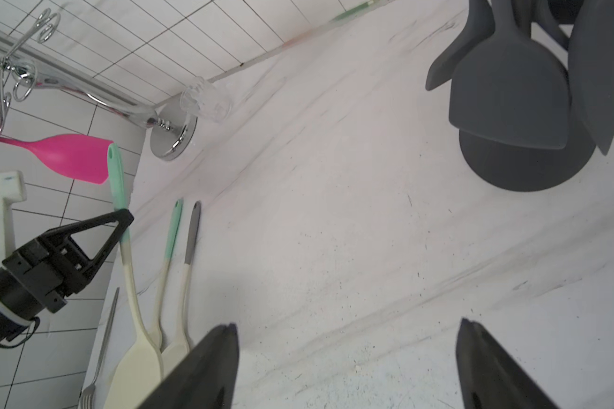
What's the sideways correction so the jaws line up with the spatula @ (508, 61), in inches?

4.6 inches to the right

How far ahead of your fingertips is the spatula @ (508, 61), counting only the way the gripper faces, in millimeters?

172 millimeters

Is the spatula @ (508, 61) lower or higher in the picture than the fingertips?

higher

